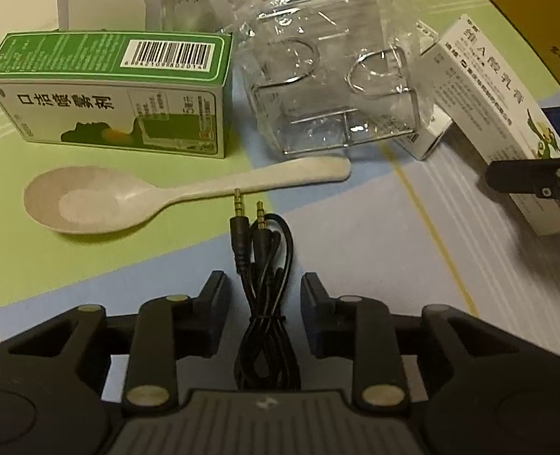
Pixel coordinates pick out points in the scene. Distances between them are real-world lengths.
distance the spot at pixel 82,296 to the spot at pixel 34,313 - 27 mm
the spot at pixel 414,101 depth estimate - 178 mm
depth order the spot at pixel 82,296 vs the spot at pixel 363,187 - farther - the spot at pixel 363,187
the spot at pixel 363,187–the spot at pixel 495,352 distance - 131 mm
